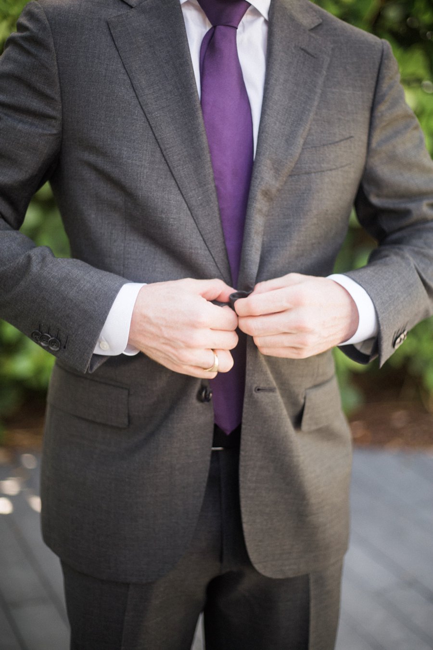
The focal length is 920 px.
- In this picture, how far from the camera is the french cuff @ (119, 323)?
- Approx. 102.0 cm.
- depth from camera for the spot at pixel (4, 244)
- Approx. 103.1 cm.
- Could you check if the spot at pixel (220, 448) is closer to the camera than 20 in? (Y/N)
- N.
